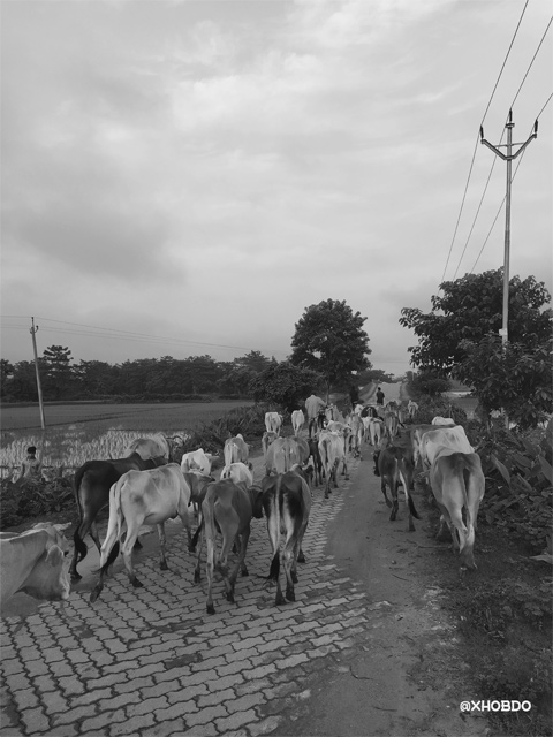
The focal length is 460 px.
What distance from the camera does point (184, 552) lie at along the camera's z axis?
6.82 m

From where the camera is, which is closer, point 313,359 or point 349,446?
point 349,446

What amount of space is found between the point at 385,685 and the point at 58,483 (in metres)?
8.06

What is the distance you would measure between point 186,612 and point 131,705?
145 centimetres

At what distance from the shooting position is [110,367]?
2554 inches

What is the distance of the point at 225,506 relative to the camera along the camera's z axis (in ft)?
17.0

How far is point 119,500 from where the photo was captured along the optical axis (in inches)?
214

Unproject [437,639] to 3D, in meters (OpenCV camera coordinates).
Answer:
(1.47, 2.48, 4.21)

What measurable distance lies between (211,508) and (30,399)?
49665mm

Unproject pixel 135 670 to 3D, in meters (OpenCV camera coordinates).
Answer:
(-1.18, 2.53, 3.86)

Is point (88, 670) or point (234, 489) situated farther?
point (234, 489)

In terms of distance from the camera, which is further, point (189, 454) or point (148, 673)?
point (189, 454)

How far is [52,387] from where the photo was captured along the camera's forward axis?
5134 centimetres

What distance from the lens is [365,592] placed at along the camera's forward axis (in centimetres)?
524

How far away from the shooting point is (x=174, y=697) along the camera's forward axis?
3.52 m

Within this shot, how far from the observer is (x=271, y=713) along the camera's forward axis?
332 cm

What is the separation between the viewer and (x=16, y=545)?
119 inches

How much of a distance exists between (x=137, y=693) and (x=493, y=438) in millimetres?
8852

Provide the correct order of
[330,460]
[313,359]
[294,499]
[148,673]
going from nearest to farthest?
1. [148,673]
2. [294,499]
3. [330,460]
4. [313,359]

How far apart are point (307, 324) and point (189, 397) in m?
25.2

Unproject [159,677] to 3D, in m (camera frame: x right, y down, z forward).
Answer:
(-0.95, 2.52, 3.76)

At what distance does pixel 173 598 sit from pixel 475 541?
4064 millimetres

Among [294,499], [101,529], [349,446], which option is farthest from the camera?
[349,446]
